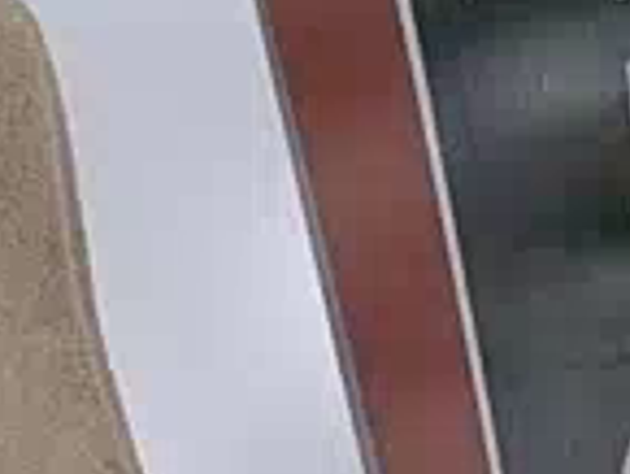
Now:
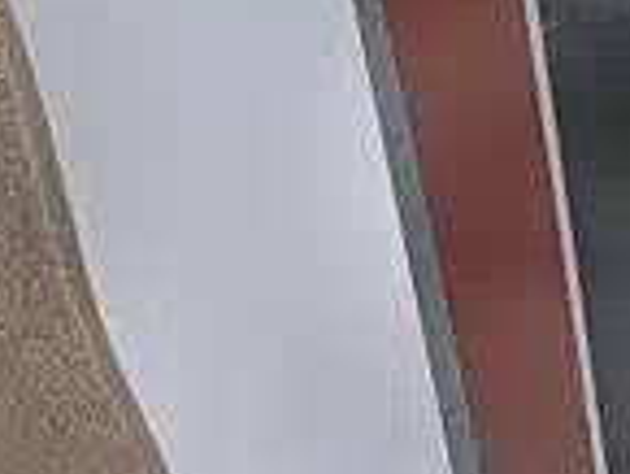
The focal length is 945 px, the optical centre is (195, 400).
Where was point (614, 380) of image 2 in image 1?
[521, 472]
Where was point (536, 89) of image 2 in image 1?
[436, 200]
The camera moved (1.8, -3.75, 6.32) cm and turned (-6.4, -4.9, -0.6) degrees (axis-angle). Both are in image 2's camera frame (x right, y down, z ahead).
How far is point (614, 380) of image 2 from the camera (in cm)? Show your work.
Match in image 1: (521, 472)
Lens distortion: small
With the camera's turn undone = (521, 472) rotated by (6.4, 4.9, 0.6) degrees = (613, 371)
Parallax in y = 371 - 380 = -9 px, too small to triangulate
Depth ≈ 345.3 cm
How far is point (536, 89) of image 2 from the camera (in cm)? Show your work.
Match in image 1: (436, 200)
Lens distortion: small
With the camera's turn undone = (436, 200) rotated by (6.4, 4.9, 0.6) degrees = (536, 83)
Parallax in y = 83 - 89 = -6 px, too small to triangulate
Depth ≈ 279.5 cm
